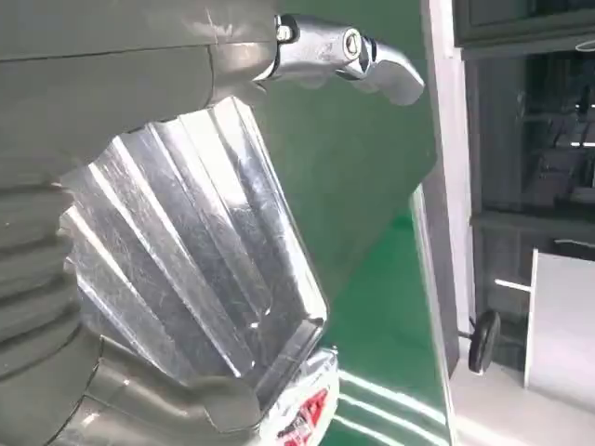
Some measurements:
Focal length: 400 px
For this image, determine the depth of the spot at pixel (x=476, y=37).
83.2in

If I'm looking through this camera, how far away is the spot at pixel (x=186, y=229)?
10.1in

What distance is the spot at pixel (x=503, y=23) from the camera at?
80.5in

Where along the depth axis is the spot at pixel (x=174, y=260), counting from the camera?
9.9in

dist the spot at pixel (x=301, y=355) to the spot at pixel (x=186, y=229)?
6.4in

